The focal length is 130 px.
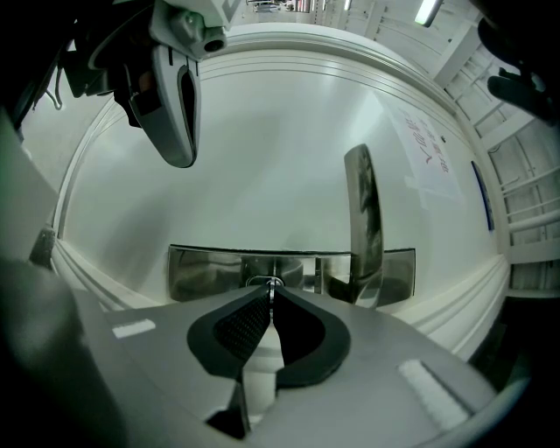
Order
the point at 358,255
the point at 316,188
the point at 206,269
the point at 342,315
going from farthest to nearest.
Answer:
the point at 316,188, the point at 206,269, the point at 358,255, the point at 342,315

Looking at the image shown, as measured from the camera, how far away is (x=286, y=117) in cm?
18.5

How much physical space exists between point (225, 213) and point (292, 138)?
14.3 centimetres

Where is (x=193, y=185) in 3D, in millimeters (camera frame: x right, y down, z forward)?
(-116, -47, 160)

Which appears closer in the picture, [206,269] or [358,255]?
[358,255]

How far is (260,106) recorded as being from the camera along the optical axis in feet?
0.633

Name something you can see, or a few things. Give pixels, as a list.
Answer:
- lock (260, 282)

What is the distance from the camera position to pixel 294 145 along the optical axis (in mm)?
172

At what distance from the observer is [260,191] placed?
15.8 centimetres

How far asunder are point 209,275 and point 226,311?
0.078m

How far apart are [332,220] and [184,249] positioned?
18.4 cm

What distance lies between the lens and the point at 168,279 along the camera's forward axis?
13.1 centimetres

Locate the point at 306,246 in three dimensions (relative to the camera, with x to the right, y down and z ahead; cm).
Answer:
(3.2, 2.9, 14.4)

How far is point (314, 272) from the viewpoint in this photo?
0.125 metres

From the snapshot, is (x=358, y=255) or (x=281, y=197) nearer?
(x=358, y=255)

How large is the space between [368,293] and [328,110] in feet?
0.912

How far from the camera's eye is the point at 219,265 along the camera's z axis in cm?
13.1

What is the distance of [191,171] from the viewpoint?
0.166 meters
